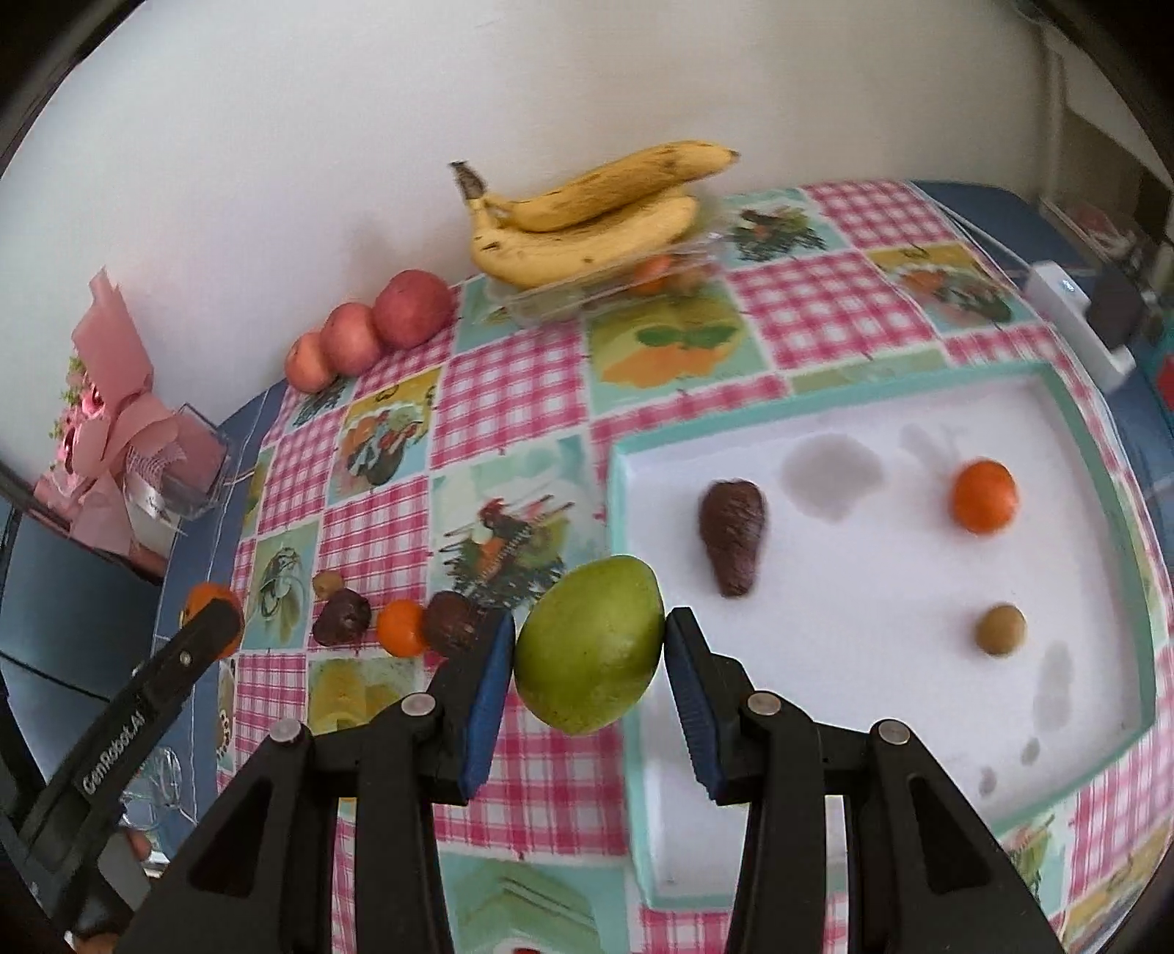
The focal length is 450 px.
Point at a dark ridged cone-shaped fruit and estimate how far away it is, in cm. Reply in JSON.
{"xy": [732, 536], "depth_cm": 19.7}
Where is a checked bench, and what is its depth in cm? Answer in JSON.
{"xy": [507, 382], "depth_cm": 32.6}
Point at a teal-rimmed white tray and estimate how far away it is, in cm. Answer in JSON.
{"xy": [874, 401], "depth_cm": 20.5}
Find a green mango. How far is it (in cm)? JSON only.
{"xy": [588, 646], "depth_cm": 10.0}
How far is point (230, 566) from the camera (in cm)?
38.7
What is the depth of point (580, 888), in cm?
16.7
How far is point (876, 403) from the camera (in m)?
0.20
